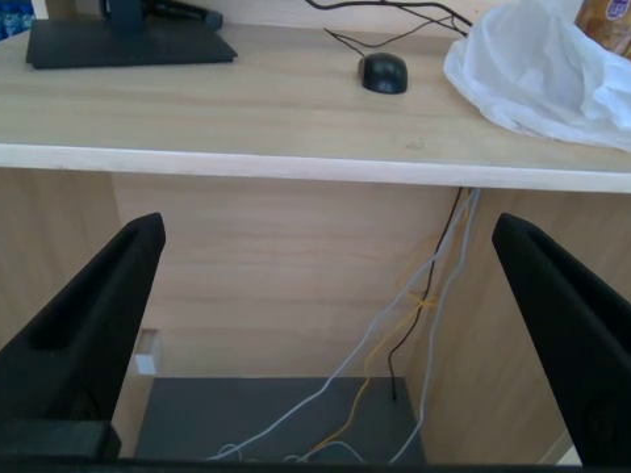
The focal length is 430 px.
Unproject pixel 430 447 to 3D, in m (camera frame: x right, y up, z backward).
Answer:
(0.294, -0.540, -1.090)

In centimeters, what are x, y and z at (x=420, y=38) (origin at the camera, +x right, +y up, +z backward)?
(16.9, 32.1, -70.3)

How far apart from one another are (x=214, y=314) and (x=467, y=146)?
0.853 metres

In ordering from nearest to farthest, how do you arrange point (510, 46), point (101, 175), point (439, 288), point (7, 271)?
point (510, 46) → point (7, 271) → point (101, 175) → point (439, 288)

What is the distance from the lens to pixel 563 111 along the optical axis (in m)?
0.371

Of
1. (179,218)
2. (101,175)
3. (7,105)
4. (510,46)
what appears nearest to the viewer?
(7,105)

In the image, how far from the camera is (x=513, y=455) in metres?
0.763

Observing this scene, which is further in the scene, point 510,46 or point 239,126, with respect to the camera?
point 510,46

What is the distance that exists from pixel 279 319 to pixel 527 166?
0.841 m

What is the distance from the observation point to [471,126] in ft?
1.377

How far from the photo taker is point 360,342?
118.0 cm

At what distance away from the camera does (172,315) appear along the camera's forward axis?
1.082 m

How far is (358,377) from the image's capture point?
124.3cm

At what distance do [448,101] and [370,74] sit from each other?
9.1 centimetres

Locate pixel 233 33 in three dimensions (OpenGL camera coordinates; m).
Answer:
(-0.122, 0.302, -0.637)

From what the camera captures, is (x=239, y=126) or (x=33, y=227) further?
(x=33, y=227)

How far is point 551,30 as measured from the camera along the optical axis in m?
0.378

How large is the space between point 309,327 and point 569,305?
1069mm

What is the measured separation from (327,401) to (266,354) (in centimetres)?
21.6

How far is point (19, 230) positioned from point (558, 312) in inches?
25.88

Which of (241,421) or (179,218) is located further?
(241,421)

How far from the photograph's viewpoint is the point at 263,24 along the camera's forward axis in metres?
0.696

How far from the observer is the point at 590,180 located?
378 mm
